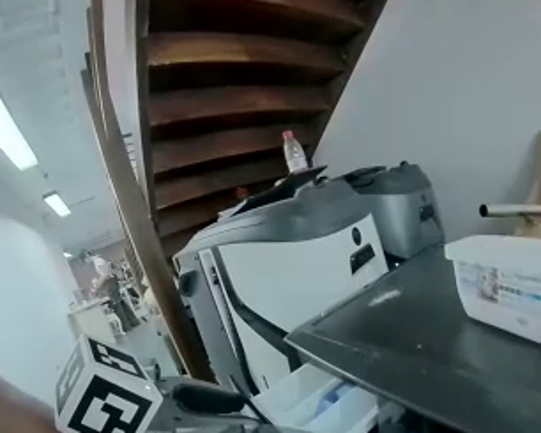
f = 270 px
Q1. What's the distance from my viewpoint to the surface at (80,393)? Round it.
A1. 14 cm from the camera.

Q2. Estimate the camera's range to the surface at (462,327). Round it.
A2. Depth: 28 cm.

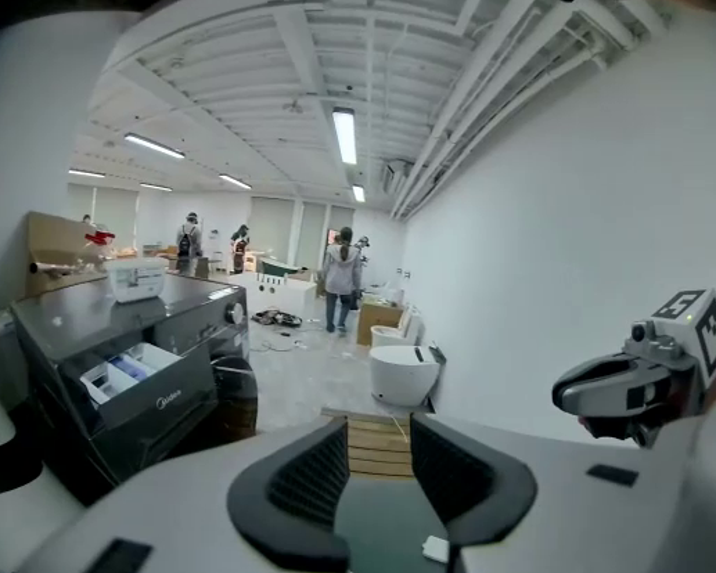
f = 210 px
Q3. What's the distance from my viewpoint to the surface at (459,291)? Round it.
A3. 176 cm from the camera.

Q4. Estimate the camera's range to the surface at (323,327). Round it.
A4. Depth: 347 cm.

